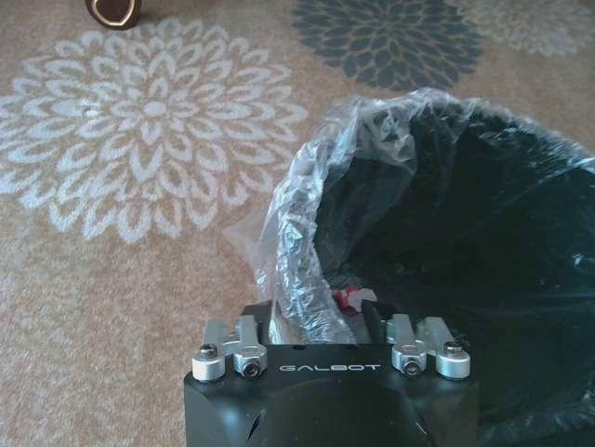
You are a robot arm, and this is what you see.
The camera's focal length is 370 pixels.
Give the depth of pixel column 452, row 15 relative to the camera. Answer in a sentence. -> The camera is separated from pixel column 452, row 15 by 75.5 centimeters.
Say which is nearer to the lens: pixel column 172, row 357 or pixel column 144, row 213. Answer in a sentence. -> For pixel column 172, row 357 versus pixel column 144, row 213, closer to the camera is pixel column 172, row 357.
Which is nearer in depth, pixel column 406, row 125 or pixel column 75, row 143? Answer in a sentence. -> For pixel column 406, row 125 versus pixel column 75, row 143, closer to the camera is pixel column 406, row 125.
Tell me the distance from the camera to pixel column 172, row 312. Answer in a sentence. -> Seen from the camera, pixel column 172, row 312 lies at a depth of 40.6 centimeters.
